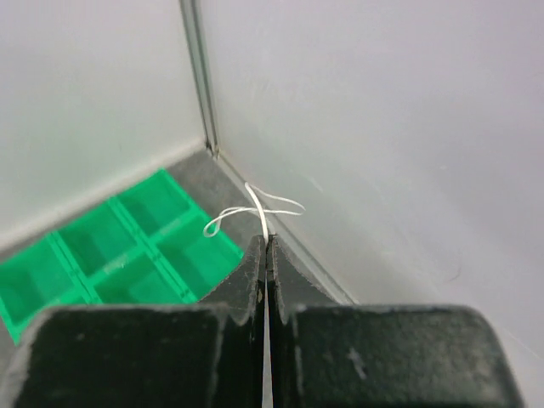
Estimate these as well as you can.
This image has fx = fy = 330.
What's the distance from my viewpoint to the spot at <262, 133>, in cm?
64.4 cm.
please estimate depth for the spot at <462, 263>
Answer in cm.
39.5 cm.
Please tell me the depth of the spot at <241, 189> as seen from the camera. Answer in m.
0.792 m.
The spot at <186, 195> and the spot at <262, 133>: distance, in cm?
19.6 cm.
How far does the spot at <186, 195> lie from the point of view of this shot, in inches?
26.3 in.
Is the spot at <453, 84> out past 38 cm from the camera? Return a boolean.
False
